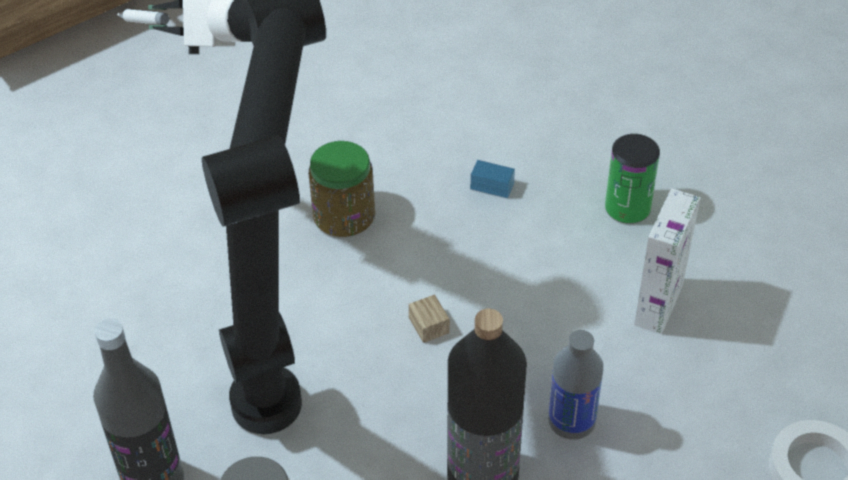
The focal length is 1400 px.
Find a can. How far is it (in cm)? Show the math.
Location: (632, 178)
Edge pixels: (624, 222), (638, 134)
Apparent span = √((638 - 624)² + (222 - 134)²) = 89 px
Real span ≈ 13.1 cm
Distance from the camera = focal length · real span / apparent span = 1400 · 13.1 / 89 = 206.1 cm
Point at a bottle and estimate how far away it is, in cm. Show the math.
Location: (485, 402)
Edge pixels: (447, 394), (524, 394)
Apparent span = 524 - 447 = 77 px
Real span ≈ 8.5 cm
Distance from the camera = focal length · real span / apparent span = 1400 · 8.5 / 77 = 154.5 cm
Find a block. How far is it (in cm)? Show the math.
Location: (429, 318)
Edge pixels: (422, 299), (436, 337)
Apparent span = √((436 - 422)² + (337 - 299)²) = 40 px
Real span ≈ 5.3 cm
Distance from the camera = focal length · real span / apparent span = 1400 · 5.3 / 40 = 185.5 cm
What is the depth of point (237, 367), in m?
1.66
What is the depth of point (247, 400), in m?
1.75
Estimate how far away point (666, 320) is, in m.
1.85
